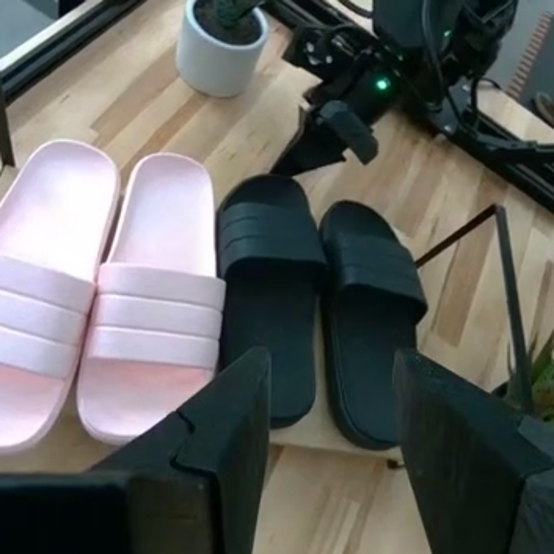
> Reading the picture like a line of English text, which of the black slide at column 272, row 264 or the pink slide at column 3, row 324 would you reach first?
the pink slide
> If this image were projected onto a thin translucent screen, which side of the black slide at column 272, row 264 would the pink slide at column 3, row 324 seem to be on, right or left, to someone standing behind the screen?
right
